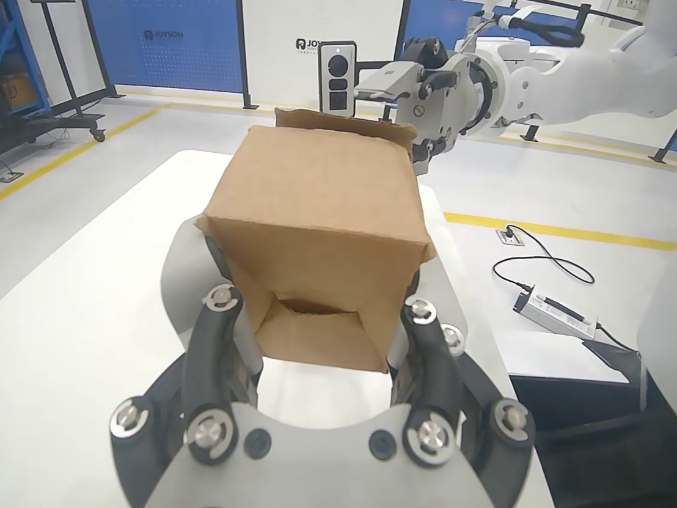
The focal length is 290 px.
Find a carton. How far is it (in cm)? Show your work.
Location: (314, 218)
Endpoints: (198, 220), (434, 255)
Span in pixels = sqrt((434 - 198)^2 + (255 - 220)^2) = 239 px
True span ≈ 8.3 cm
Distance from the camera = focal length * true span / span in pixels = 290 * 8.3 / 239 = 10.1 cm
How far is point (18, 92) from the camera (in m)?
2.077
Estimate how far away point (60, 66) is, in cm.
233.0
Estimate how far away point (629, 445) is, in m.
0.474
